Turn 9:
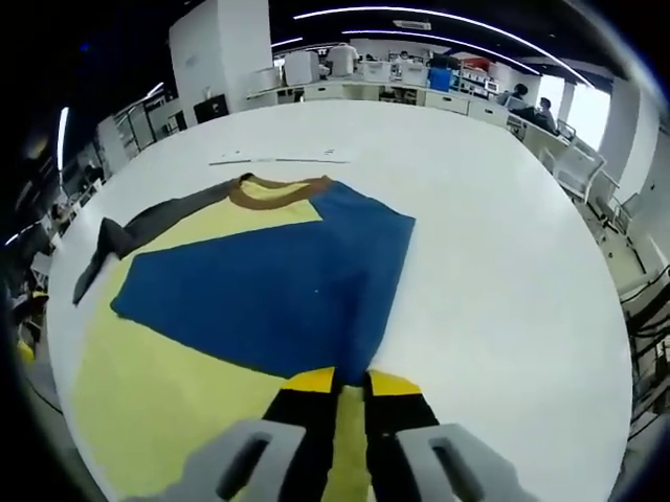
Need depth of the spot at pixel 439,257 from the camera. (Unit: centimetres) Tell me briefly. It's about 17.2 centimetres away.
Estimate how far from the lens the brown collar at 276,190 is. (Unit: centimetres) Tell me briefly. The camera is 23.6 centimetres from the brown collar at 276,190.
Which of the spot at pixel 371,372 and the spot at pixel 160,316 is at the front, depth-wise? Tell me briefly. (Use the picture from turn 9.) The spot at pixel 371,372, it seems.
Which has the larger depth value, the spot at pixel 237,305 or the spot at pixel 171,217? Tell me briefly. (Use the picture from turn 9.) The spot at pixel 171,217.
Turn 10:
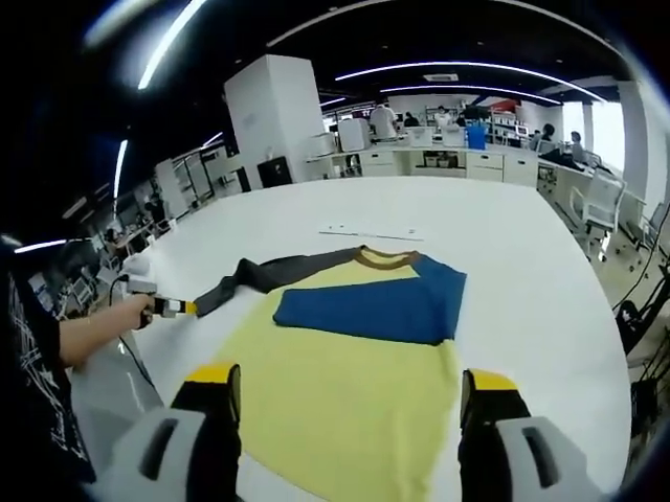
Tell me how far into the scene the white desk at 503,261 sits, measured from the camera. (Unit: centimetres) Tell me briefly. It's roughly 35.6 centimetres from the lens.
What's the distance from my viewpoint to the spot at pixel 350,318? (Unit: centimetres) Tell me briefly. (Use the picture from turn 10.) The depth is 33.2 centimetres.
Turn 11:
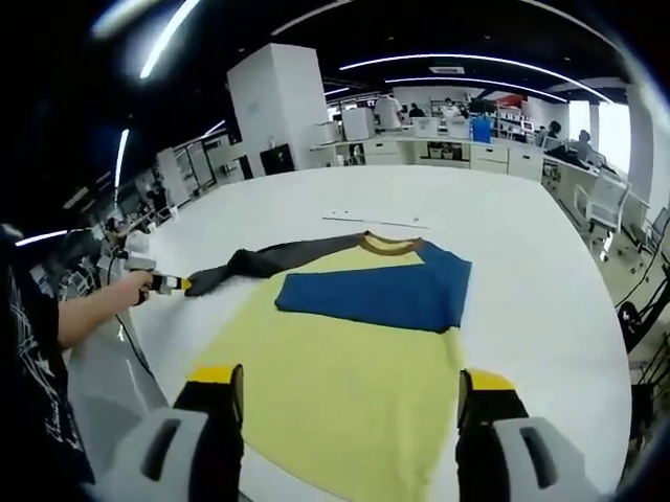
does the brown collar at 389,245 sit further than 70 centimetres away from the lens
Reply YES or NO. NO.
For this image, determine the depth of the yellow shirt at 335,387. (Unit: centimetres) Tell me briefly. It's roughly 23.2 centimetres from the lens.
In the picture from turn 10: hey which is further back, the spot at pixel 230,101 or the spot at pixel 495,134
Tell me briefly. It's the spot at pixel 495,134.
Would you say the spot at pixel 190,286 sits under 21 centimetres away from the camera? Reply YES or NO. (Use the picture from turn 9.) YES.
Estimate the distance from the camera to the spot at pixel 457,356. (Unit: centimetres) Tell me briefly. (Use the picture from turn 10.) Around 23.7 centimetres.
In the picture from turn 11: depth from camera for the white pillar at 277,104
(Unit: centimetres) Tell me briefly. Maybe 226.5 centimetres.
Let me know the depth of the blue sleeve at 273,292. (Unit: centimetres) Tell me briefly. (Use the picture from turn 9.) 14.4 centimetres, roughly.
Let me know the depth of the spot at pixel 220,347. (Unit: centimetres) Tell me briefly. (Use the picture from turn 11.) The camera is 30.1 centimetres from the spot at pixel 220,347.
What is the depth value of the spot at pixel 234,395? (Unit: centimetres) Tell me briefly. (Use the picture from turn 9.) It's roughly 11.1 centimetres from the lens.
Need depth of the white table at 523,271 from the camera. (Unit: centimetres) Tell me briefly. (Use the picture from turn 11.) The white table at 523,271 sits about 29.8 centimetres away.
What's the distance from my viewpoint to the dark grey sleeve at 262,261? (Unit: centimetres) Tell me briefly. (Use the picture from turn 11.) It's 42.6 centimetres away.
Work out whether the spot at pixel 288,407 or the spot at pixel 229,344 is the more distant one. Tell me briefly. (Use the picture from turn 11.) I'd go with the spot at pixel 229,344.
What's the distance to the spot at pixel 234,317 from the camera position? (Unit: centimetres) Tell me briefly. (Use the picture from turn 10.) Roughly 38.7 centimetres from the viewpoint.
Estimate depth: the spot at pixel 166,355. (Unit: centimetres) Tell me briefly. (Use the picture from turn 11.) Maybe 29.5 centimetres.
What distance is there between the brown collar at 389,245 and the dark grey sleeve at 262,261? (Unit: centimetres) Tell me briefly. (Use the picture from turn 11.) My estimate is 25.8 centimetres.
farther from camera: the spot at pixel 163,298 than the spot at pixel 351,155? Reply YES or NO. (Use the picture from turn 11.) NO.
